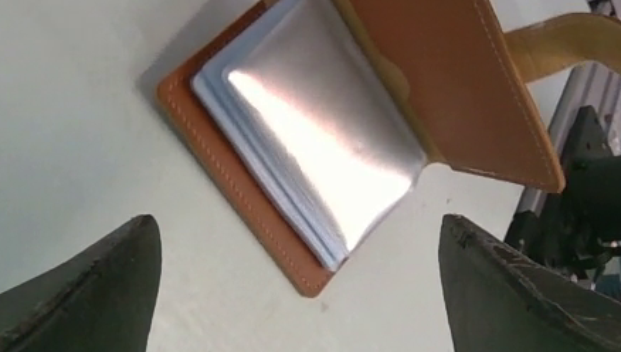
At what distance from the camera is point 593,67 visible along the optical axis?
56.9 centimetres

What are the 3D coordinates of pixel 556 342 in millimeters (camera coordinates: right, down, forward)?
(32, 22, 81)

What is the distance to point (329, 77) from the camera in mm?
223

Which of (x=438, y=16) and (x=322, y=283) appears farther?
(x=322, y=283)

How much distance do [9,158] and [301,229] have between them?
0.10 metres

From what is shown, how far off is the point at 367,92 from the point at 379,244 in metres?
0.08

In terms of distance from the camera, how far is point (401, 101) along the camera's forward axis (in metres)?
0.24

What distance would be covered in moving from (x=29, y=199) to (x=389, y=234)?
0.559ft

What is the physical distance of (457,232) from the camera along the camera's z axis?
0.13 meters

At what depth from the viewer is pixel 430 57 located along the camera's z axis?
0.21 m

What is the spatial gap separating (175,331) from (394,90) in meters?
0.12

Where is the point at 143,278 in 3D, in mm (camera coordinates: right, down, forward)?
(-36, 22, 133)

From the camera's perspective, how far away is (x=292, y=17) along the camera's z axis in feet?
0.70

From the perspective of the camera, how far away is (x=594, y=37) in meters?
0.18

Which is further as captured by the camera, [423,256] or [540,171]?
[423,256]

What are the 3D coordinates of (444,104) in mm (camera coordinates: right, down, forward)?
(50, -27, 227)

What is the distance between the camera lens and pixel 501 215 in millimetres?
383

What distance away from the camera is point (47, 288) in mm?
97

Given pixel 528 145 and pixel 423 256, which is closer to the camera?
pixel 528 145

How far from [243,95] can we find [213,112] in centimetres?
1.2

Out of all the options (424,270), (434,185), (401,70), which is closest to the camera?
(401,70)

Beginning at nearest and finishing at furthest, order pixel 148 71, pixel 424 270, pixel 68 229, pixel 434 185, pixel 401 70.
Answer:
pixel 68 229 → pixel 148 71 → pixel 401 70 → pixel 424 270 → pixel 434 185

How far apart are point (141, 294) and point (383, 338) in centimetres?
16.7
